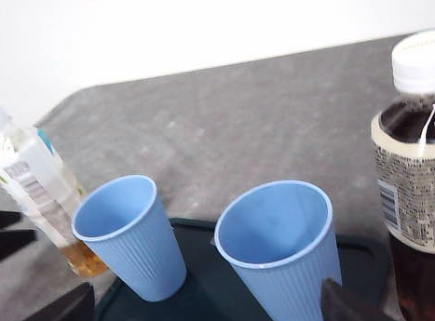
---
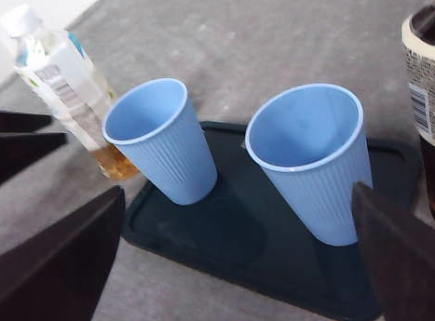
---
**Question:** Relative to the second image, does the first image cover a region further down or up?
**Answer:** Up.

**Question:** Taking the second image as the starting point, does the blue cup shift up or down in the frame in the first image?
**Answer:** Down.

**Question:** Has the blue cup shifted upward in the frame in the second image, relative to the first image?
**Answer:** Yes.

